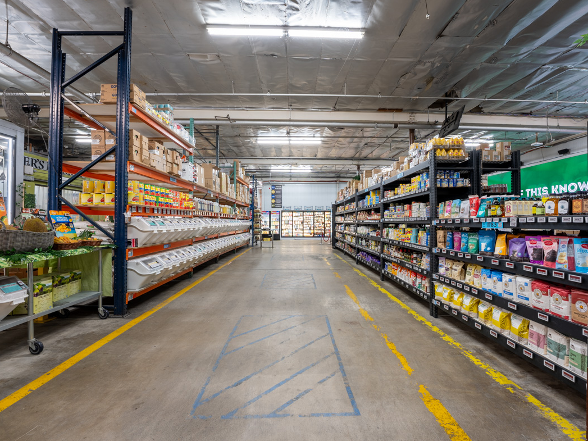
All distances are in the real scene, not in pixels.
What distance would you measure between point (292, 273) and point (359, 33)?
5.70 meters

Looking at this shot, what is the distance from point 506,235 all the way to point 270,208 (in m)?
21.0

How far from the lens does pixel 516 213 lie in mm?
2460

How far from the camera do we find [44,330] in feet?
11.8

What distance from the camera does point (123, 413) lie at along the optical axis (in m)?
2.03

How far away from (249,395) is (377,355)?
1.38 meters

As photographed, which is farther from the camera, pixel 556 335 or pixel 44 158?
pixel 44 158

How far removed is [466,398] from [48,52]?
1003cm

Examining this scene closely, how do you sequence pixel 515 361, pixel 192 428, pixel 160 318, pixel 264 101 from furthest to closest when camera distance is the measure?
pixel 264 101
pixel 160 318
pixel 515 361
pixel 192 428

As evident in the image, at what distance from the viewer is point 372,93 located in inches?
328

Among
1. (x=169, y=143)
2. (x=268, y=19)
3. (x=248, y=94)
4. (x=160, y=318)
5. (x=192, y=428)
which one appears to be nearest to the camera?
(x=192, y=428)

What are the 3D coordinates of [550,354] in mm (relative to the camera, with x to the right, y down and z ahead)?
(2076, 1082, 2149)

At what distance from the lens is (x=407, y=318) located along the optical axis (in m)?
3.93

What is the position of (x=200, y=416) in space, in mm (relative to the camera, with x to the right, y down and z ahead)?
(-658, 1380, 1972)

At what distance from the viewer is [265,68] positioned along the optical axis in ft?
23.0

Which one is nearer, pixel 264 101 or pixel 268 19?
pixel 268 19

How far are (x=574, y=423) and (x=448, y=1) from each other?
602cm

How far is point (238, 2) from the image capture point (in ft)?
16.0

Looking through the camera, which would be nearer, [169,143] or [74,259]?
[74,259]

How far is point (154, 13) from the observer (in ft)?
17.0

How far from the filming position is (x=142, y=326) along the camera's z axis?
374 centimetres

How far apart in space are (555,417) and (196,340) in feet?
10.8

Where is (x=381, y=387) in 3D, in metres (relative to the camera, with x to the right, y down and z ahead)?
(0.73, 1.39, 2.26)
